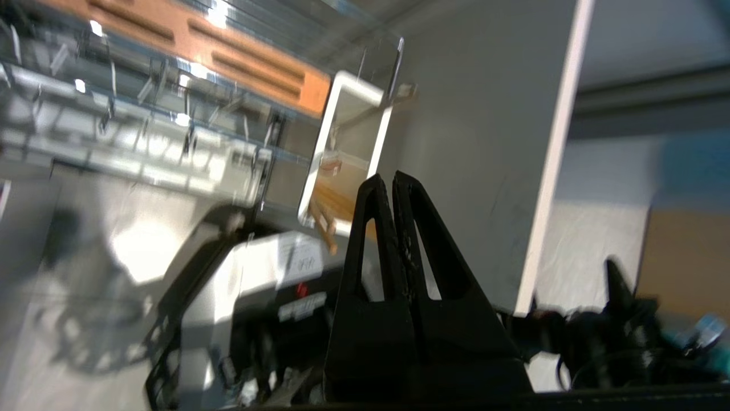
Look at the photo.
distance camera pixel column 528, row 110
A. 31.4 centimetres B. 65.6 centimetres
A. 31.4 centimetres
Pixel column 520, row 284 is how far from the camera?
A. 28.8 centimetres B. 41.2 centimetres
A. 28.8 centimetres
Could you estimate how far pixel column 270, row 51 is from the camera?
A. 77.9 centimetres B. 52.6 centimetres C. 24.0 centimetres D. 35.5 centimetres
D. 35.5 centimetres
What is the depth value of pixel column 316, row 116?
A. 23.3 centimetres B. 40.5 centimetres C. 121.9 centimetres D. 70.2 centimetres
B. 40.5 centimetres
